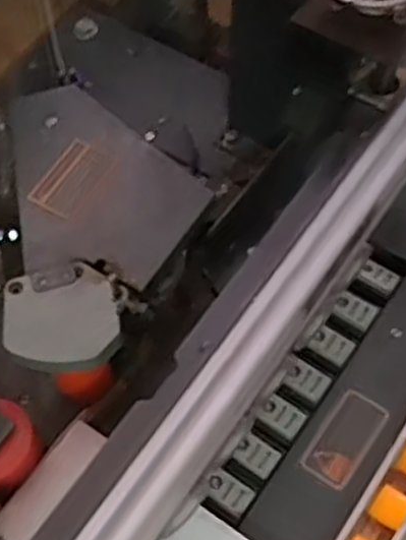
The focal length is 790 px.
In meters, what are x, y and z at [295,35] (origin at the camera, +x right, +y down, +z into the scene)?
(0.072, -0.182, 0.616)

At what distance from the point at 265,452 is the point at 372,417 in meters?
0.094

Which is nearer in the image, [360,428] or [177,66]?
[360,428]

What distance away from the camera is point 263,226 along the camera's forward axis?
0.732 metres

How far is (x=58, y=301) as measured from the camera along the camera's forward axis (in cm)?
57.8

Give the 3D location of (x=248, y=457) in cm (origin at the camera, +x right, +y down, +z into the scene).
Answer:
(3.6, 14.9, 62.7)

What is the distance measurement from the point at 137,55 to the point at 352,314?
379mm

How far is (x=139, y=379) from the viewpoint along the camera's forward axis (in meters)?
0.662

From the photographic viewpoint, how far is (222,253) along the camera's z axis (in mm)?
713

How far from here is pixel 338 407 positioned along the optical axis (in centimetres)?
64.6

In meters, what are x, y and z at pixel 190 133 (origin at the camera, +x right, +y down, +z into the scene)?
(-0.013, -0.139, 0.807)

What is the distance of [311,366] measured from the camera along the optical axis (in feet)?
2.165

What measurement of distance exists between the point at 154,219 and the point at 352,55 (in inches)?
7.73

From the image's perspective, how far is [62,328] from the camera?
1.858 feet

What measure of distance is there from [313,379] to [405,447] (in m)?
0.090

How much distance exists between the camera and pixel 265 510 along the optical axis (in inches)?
24.51

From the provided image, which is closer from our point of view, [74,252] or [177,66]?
[74,252]

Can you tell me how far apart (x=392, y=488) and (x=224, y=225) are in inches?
10.33

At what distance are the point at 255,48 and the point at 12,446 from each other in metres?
0.389

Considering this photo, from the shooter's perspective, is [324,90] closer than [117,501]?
No

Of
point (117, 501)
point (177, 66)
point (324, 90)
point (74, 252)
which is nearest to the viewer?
point (117, 501)

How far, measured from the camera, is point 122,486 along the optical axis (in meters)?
0.540

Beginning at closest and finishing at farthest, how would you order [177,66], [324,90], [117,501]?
[117,501] < [324,90] < [177,66]
